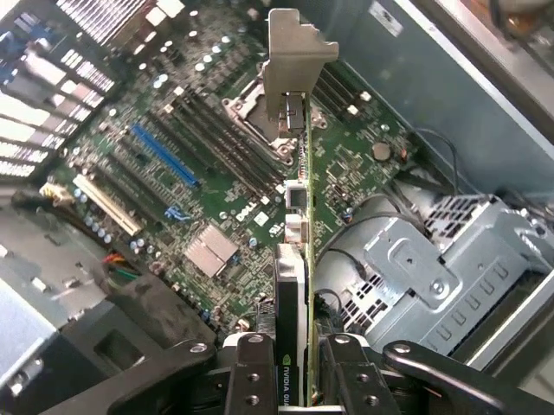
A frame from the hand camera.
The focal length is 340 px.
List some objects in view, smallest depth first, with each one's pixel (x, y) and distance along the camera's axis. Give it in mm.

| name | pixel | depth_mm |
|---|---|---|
| black cable | [417, 225] | 315 |
| green motherboard | [190, 149] | 370 |
| black cable | [359, 267] | 388 |
| black cable | [406, 177] | 393 |
| black cable | [395, 190] | 396 |

